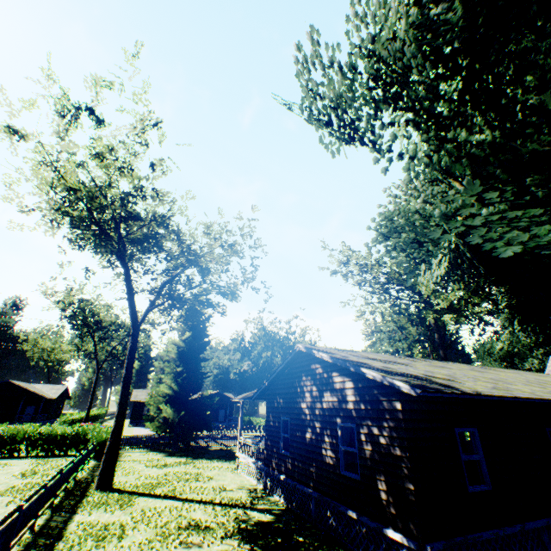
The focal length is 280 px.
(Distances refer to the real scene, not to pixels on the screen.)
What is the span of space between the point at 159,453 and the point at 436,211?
28.5 m

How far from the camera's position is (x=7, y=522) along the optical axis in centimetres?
699

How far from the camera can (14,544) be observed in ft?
25.5

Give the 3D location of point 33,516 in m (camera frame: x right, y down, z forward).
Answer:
(-8.05, 8.03, 9.16)

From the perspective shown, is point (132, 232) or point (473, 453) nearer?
point (132, 232)

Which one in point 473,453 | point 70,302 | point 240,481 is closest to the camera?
point 240,481

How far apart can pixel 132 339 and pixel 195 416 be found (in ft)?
44.5

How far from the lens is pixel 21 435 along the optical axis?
22.1 m

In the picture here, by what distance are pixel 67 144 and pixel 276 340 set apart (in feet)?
145

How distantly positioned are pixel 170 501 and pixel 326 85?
1871 cm

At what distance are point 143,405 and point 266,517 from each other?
172 feet

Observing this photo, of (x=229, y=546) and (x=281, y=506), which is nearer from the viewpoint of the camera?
(x=229, y=546)

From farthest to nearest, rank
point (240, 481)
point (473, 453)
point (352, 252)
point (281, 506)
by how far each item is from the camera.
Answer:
point (352, 252) > point (473, 453) > point (240, 481) > point (281, 506)

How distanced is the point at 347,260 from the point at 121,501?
3090 centimetres

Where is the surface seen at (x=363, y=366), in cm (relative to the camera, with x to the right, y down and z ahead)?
(296, 304, 923)

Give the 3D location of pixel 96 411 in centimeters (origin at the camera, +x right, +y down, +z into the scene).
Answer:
(-3700, 2826, 5706)

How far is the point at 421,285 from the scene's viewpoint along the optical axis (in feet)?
95.2

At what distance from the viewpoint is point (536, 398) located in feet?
28.2

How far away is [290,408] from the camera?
13.7 m

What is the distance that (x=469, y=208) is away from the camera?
36.8 ft

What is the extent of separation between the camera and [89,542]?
28.5ft

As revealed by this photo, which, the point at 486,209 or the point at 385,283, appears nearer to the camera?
the point at 486,209

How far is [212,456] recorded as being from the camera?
78.1 ft
